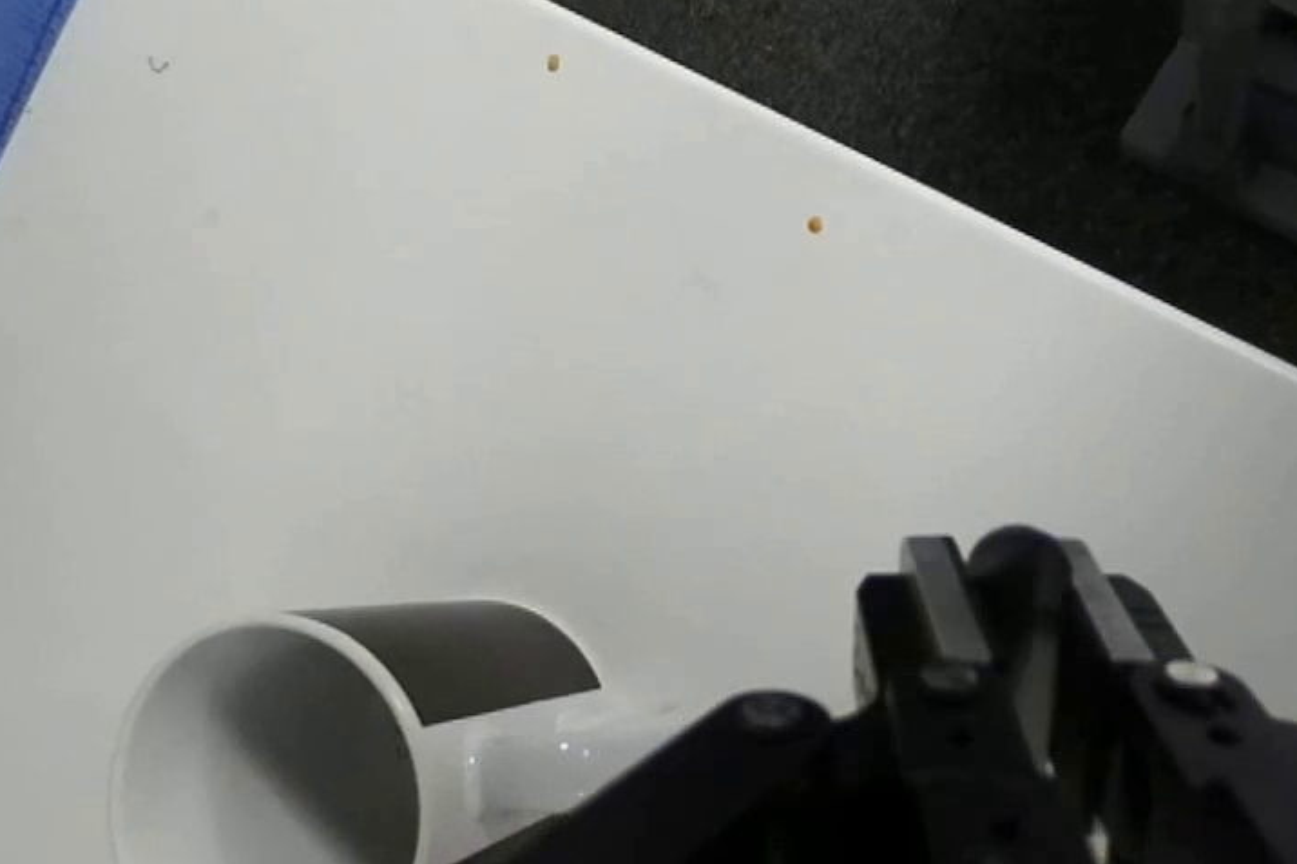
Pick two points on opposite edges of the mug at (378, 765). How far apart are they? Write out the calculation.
Actual size: about 6.9 cm
Edge pixels: (269, 615), (449, 863)
Apparent size = sqrt((449 - 269)^2 + (863 - 615)^2) = 306 px
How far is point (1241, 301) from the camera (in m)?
1.157
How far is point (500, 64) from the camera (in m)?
0.385
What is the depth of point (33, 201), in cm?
43.9
